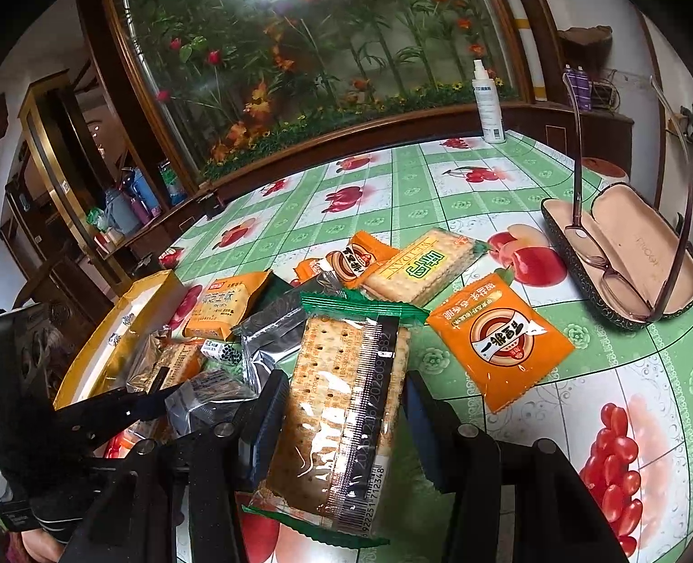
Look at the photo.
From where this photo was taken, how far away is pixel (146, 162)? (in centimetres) 123.5 cm.
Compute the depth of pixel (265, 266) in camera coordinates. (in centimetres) 32.8 cm.
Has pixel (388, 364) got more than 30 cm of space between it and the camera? No.
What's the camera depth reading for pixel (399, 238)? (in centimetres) 28.0 cm.
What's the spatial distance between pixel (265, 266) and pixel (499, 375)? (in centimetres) 27.8 cm.
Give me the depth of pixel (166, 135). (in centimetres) 114.1 cm.
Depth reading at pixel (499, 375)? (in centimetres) 13.3 cm.
